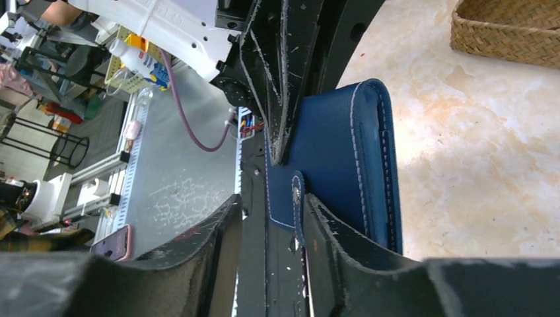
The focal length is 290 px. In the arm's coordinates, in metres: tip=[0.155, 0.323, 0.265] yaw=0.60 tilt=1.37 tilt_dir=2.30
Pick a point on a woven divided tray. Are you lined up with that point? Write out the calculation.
Woven divided tray: pixel (502, 29)
Going straight down, the gripper lands at: (288, 208)
Offset right in the picture ~ 0.175 m
Offset up in the picture ~ 0.217 m
Picture right, in the arm's axes = (cos(yaw), sin(yaw)) = (cos(0.60), sin(0.60)) = (0.825, 0.565)
Picture up, in the arm's axes = (-sin(yaw), cos(yaw)) = (-0.565, 0.825)
Move = offset right * picture right + offset up * picture up = 0.175 * (0.825, 0.565) + 0.217 * (-0.565, 0.825) = (0.022, 0.278) m
Goal = tip + move = (0.155, 0.323) + (0.022, 0.278) = (0.177, 0.601) m
Length of the move = sqrt(0.022**2 + 0.278**2) = 0.279 m
Lined up (within 0.02 m)? 0.279 >= 0.02, so no
